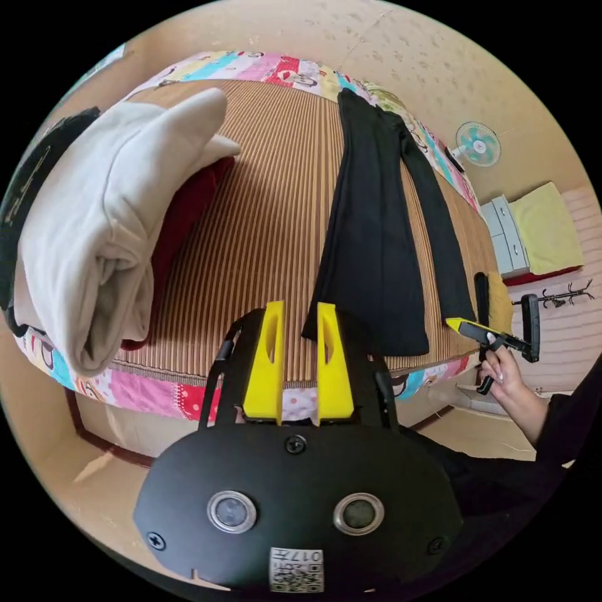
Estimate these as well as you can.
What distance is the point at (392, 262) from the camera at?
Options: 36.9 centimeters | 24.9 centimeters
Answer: 36.9 centimeters
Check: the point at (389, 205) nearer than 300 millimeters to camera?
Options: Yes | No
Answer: No
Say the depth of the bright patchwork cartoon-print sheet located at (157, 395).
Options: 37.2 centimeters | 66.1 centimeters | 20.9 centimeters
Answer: 20.9 centimeters
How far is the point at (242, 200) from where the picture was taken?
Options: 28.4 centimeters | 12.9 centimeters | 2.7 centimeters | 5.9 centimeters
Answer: 28.4 centimeters
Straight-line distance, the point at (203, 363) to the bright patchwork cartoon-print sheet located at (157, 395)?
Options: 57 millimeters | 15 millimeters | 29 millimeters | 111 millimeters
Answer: 111 millimeters
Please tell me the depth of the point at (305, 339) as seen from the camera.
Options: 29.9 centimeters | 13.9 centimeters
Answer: 29.9 centimeters
